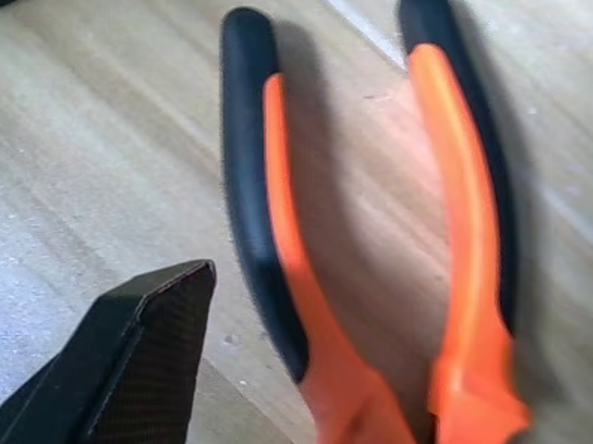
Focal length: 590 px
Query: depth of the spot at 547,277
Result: 13.6 cm
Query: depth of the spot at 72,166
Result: 14.2 cm
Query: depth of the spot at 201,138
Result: 14.3 cm
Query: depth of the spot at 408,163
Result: 14.1 cm
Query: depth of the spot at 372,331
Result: 13.3 cm
